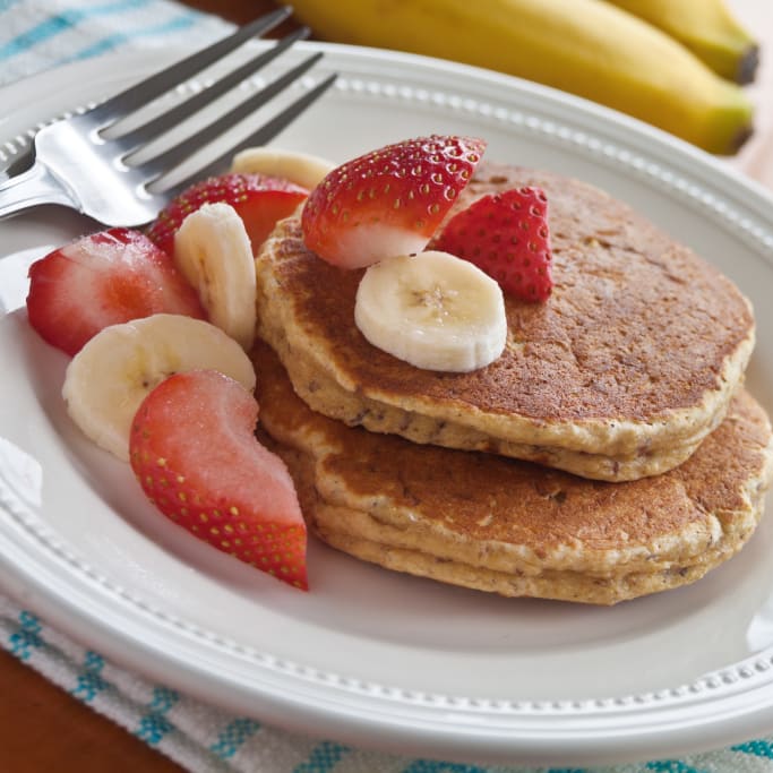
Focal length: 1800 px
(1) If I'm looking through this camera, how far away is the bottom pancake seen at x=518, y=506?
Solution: Close to 35.0 centimeters.
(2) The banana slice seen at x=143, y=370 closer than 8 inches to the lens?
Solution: No
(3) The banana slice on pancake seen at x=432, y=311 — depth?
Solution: Estimated at 34.9 centimeters.
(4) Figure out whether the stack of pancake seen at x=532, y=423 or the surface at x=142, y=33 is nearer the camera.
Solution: Going with the stack of pancake seen at x=532, y=423.
